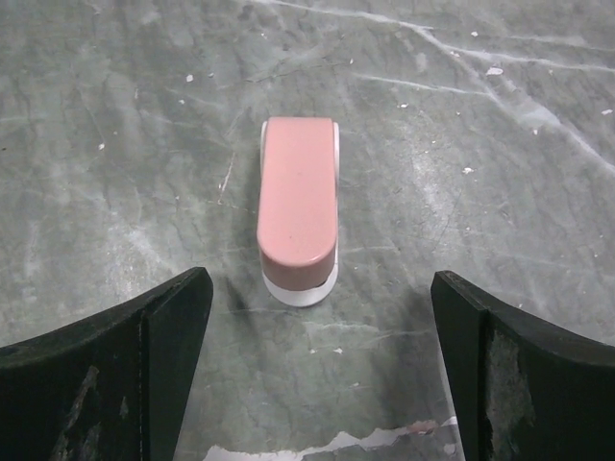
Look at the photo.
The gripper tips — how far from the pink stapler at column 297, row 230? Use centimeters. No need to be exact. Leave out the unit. 4
